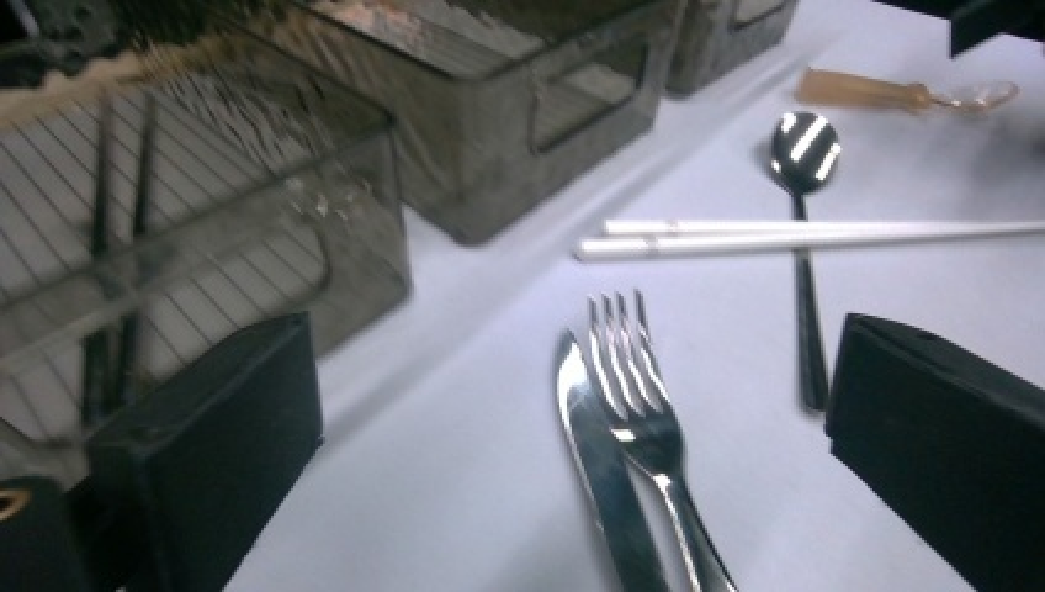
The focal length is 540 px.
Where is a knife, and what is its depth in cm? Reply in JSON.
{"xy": [592, 442], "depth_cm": 17.3}
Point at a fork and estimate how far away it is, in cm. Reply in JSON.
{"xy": [644, 423], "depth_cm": 18.0}
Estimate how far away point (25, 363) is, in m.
0.12
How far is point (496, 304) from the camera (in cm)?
21.5
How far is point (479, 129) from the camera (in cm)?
19.4
